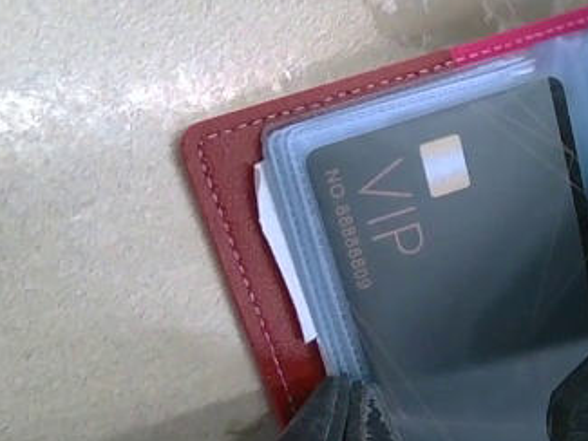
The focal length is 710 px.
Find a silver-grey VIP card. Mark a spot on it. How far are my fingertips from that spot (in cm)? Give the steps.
Where the fingertips would meet: at (348, 397), depth ≈ 14.8 cm
Silver-grey VIP card: at (451, 206), depth ≈ 14.4 cm
Forward = object depth - fingertip depth = 14.4 - 14.8 = -0.4 cm
Right of the fingertips ≈ 2.1 cm
Down from the fingertips ≈ -3.9 cm
Distance = √(forward² + right² + down²) = √((-0.4)² + 2.1² + (-3.9)²) = 4.4 cm
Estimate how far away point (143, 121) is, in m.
0.127
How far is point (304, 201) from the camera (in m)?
0.137
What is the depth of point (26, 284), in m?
0.118
